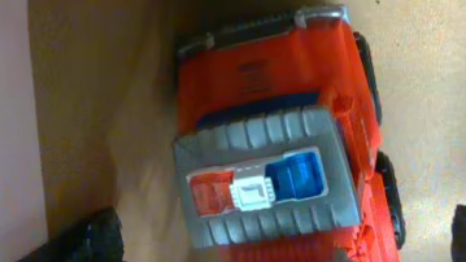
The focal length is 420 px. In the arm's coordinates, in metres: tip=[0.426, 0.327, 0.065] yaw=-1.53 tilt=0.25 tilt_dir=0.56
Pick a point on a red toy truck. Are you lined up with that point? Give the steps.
Red toy truck: at (279, 143)
Going straight down, the gripper lands at: (274, 229)
Offset right in the image ≈ 0.001 m
Offset up in the image ≈ 0.019 m
Image right, in the arm's axes = (cos(yaw), sin(yaw)) = (cos(-1.53), sin(-1.53)) = (0.041, -0.999)
Image up, in the arm's axes = (-sin(yaw), cos(yaw)) = (0.999, 0.041)
Move = offset right × image right + offset up × image up = 0.001 × (0.041, -0.999) + 0.019 × (0.999, 0.041) = (0.019, 0.000) m
Goal = tip + move = (0.426, 0.327) + (0.019, 0.000) = (0.445, 0.327) m
Length of the move = √(0.019² + 0.000²) = 0.019 m
Lined up (within 0.02 m)? 0.019 < 0.02, so yes
